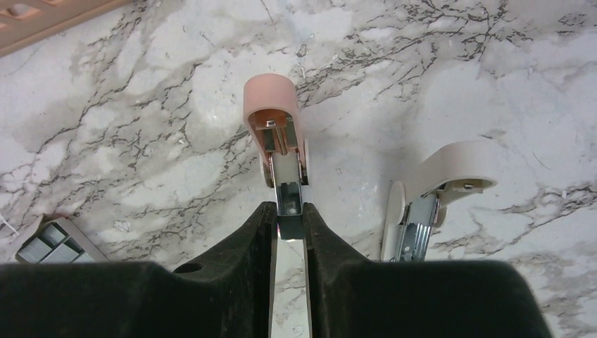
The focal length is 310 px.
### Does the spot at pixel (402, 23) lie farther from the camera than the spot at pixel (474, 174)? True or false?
True

